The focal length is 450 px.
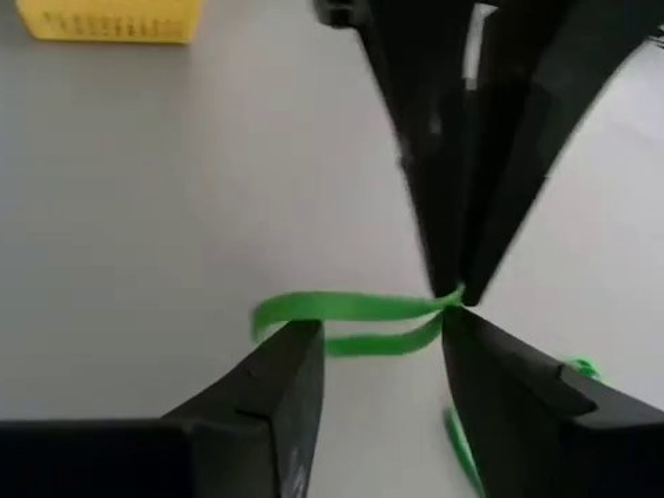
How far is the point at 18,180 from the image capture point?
0.207m

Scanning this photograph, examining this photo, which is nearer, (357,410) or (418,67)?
(418,67)

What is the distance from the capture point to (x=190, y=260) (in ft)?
0.677

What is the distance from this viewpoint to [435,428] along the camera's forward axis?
189 mm

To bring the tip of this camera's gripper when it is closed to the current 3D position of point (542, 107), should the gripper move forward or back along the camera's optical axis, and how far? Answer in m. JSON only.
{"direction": "back", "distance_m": 0.020}

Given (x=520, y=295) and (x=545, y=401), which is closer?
(x=545, y=401)

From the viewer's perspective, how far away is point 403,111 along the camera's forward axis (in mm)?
90

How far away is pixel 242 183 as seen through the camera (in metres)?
0.244

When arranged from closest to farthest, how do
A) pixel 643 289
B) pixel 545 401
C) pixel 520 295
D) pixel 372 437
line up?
pixel 545 401
pixel 372 437
pixel 520 295
pixel 643 289

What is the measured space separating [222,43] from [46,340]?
0.233m

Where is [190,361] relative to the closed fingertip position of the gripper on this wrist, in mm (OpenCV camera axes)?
(-69, 25, 70)

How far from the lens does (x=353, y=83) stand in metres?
0.332

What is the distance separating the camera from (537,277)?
0.263 metres

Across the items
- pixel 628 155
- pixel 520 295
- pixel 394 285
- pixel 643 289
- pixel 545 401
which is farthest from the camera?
pixel 628 155

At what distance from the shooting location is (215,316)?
0.635 ft

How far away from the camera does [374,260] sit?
23.6cm

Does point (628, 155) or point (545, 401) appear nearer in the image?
point (545, 401)

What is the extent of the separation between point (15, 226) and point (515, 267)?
25.3 centimetres

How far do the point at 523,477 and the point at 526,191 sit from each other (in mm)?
57

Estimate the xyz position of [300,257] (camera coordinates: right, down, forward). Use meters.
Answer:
(-0.015, 0.004, 0.225)

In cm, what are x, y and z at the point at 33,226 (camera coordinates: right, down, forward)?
(-12.8, -1.0, 19.6)

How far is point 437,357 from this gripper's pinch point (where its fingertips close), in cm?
11.3

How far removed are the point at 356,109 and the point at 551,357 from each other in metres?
0.264

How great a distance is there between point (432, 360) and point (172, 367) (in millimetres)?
114

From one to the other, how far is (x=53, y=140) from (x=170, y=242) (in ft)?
0.276

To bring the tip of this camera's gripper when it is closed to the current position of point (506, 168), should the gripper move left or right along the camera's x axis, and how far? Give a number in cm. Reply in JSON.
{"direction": "right", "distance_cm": 2.4}

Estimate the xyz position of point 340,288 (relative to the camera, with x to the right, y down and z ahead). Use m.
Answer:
(0.005, 0.019, 0.220)
